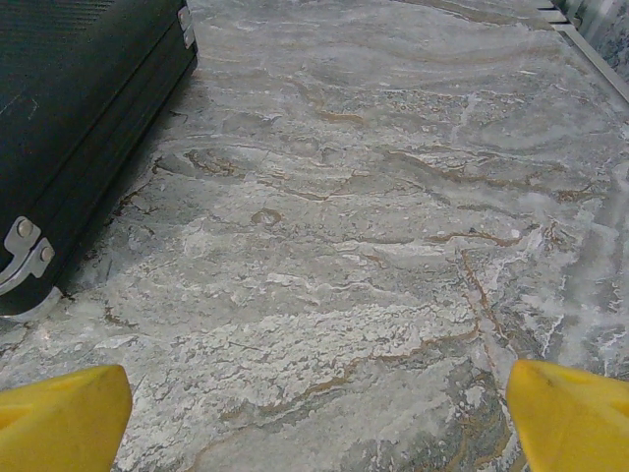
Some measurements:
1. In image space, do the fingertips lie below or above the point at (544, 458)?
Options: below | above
above
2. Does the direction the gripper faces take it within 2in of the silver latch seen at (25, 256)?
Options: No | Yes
No
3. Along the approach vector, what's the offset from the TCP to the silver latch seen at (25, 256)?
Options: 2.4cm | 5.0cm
5.0cm
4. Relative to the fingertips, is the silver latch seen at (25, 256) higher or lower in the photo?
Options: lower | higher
higher
